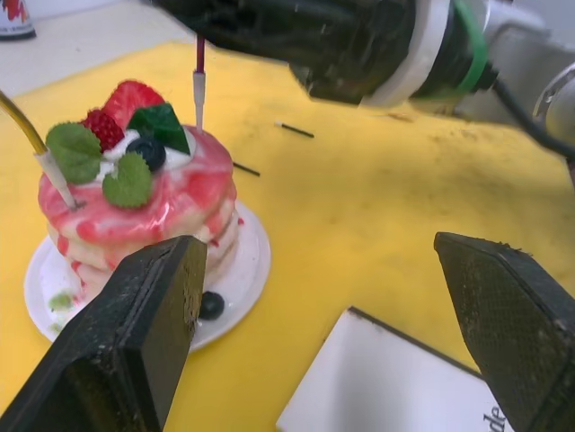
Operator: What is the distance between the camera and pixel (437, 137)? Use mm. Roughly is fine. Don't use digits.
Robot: three hundred thirty-three millimetres
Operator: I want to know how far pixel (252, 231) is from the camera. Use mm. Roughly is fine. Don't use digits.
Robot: two hundred two millimetres
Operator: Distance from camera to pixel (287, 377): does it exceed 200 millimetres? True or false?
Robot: false
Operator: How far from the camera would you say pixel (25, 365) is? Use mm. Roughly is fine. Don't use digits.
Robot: one hundred forty-eight millimetres
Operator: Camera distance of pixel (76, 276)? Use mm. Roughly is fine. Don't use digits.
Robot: one hundred sixty millimetres
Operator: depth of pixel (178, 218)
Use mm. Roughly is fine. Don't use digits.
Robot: one hundred thirty-six millimetres
